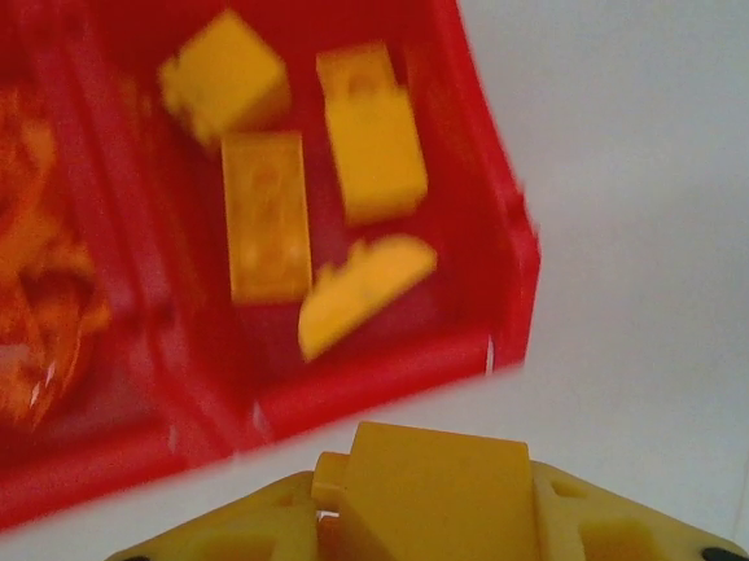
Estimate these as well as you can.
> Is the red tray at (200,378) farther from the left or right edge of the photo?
Right.
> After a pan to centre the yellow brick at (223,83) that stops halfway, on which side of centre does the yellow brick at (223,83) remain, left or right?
Left.
